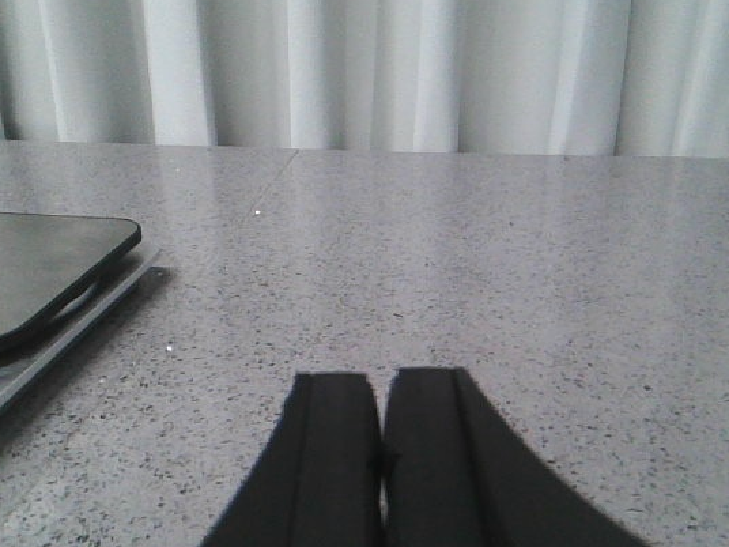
* **farther from lens, pixel (26, 79) or pixel (158, 272):** pixel (26, 79)
* **viewer distance to pixel (87, 393):** 30 centimetres
* **d_depth(pixel (711, 91), pixel (233, 278)):** 24 centimetres
* **greater camera distance (pixel (629, 372), pixel (86, 204)):** pixel (86, 204)
* **spatial distance pixel (711, 91) to pixel (233, 278):** 52 centimetres
